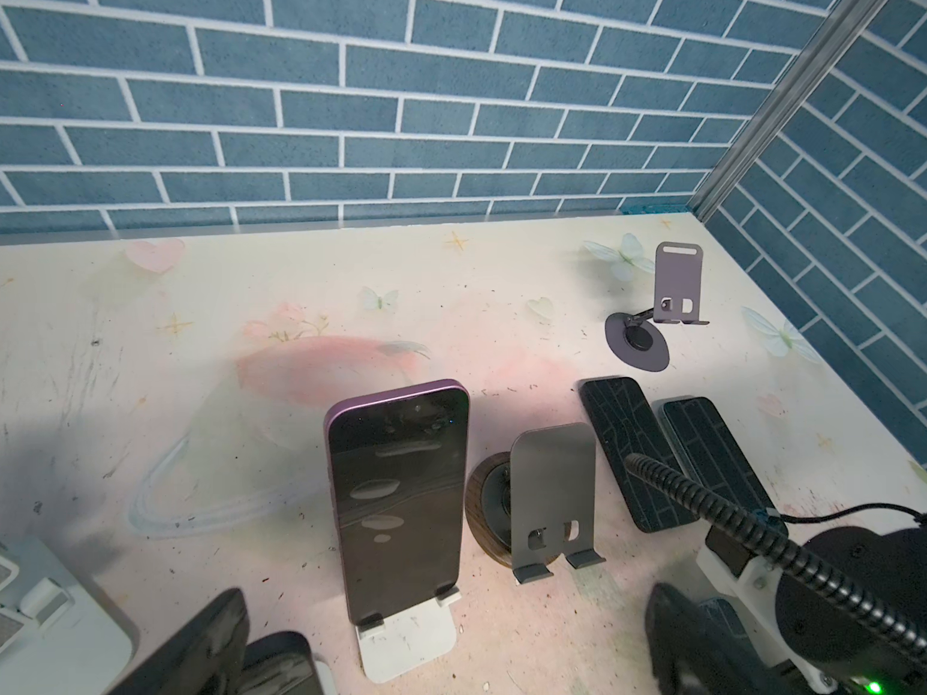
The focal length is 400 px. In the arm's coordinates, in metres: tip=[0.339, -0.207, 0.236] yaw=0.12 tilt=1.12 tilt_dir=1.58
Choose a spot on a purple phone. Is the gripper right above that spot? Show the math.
Purple phone: pixel (402, 495)
Where the gripper would land: (370, 648)
Offset right in the picture: about 0.000 m
Offset up in the picture: about 0.055 m
Picture right, in the arm's axes = (cos(yaw), sin(yaw)) = (cos(0.12), sin(0.12)) = (0.993, 0.120)
Picture up, in the arm's axes = (-sin(yaw), cos(yaw)) = (-0.120, 0.993)
Move = offset right * picture right + offset up * picture up = 0.000 * (0.993, 0.120) + 0.055 * (-0.120, 0.993) = (-0.007, 0.055) m
Goal = tip + move = (0.339, -0.207) + (-0.007, 0.055) = (0.332, -0.152) m
Distance to move = sqrt((-0.007)^2 + 0.055^2) = 0.055 m
Lined up (within 0.02 m)? 0.055 >= 0.02, so no
